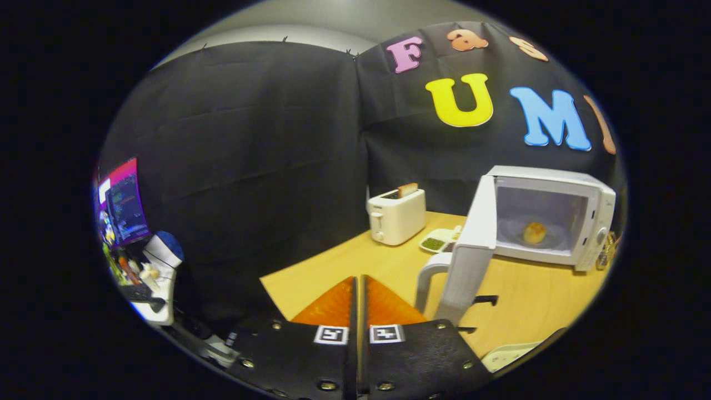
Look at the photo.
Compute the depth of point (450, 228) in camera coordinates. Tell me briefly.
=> Around 626 millimeters.
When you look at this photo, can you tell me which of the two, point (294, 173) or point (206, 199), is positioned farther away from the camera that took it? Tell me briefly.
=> Point (294, 173).
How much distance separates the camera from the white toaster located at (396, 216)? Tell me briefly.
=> It's 520 millimeters away.
